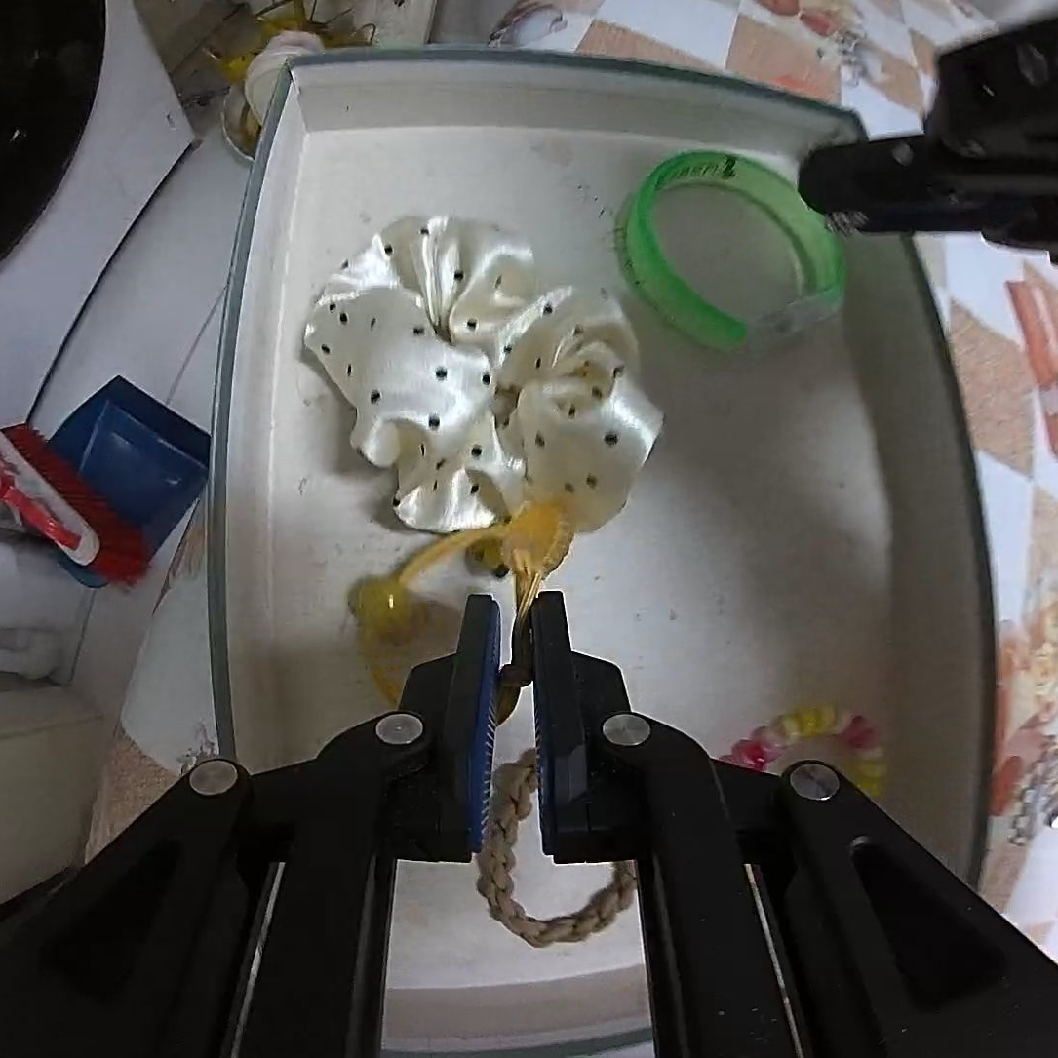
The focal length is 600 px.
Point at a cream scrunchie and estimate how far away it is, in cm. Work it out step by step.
Pixel: (498, 391)
Endpoints: (353, 443), (624, 313)
Span in pixels = √((624 − 353)² + (443 − 313)²) = 301 px
Physical span ≈ 7.4 cm
Depth = focal length × physical span / span in pixels = 600 × 7.4 / 301 = 14.8 cm
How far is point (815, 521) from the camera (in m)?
0.171
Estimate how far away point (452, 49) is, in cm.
16.2
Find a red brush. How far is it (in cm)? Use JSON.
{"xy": [37, 483], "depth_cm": 51.7}
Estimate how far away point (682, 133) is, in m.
0.199
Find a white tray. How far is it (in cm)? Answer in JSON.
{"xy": [796, 545], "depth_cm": 16.8}
